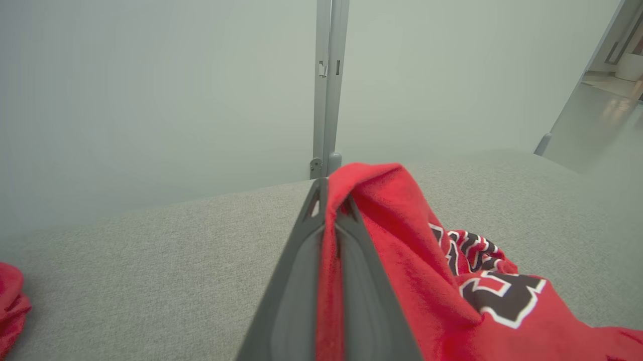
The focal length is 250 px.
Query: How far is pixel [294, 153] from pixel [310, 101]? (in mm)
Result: Looks like 122 millimeters.
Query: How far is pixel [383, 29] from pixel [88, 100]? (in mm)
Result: Looks like 520 millimeters.
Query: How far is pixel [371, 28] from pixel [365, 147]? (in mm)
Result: Looks like 253 millimeters.
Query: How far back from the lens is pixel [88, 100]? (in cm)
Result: It's about 37.8 centimeters away.
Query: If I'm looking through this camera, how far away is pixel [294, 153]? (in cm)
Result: The camera is 55.0 centimeters from pixel [294, 153].
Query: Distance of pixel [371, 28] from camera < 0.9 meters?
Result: yes
